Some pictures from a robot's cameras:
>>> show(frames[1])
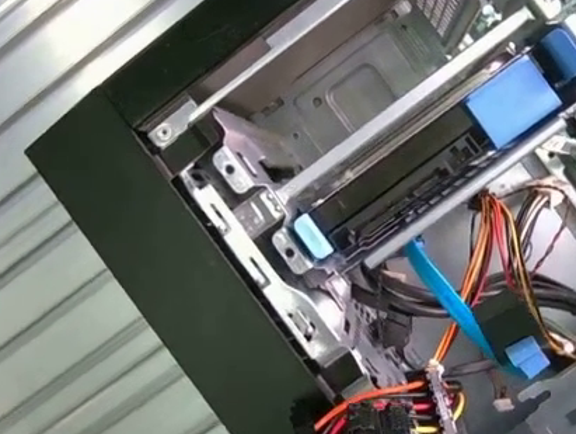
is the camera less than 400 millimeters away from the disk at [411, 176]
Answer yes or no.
Yes
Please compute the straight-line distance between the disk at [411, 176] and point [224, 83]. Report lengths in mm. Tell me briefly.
Around 72 millimeters, point to point.
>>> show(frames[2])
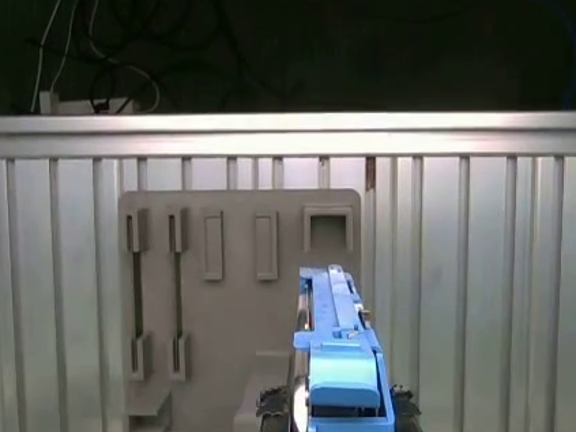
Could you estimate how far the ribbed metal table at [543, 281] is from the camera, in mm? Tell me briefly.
The camera is 459 millimeters from the ribbed metal table at [543, 281].
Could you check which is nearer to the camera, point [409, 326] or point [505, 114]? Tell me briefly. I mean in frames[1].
Point [505, 114].
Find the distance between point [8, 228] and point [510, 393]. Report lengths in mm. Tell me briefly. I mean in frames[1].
I'd say 346 millimeters.
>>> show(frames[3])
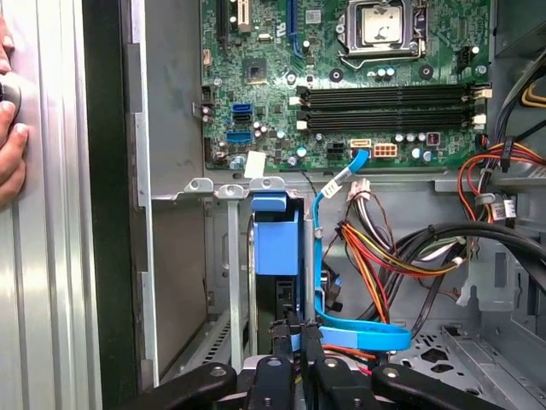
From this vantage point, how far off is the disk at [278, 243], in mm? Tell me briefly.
The disk at [278, 243] sits about 167 millimeters away.
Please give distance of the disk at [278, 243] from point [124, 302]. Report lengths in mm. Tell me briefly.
Best guess: 79 millimeters.
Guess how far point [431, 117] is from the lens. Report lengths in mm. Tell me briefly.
That's 284 millimeters.
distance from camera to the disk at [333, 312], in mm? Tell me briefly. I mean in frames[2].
I'd say 188 millimeters.
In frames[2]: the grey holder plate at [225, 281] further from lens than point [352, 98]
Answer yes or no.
No
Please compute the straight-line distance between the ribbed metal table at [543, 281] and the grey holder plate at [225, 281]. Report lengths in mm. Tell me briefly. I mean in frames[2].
Just about 275 millimeters.
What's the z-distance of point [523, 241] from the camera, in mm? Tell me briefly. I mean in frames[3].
About 204 millimeters.
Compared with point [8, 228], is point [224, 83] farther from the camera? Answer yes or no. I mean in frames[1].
No
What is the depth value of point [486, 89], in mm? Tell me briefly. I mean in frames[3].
Somewhere near 265 millimeters.
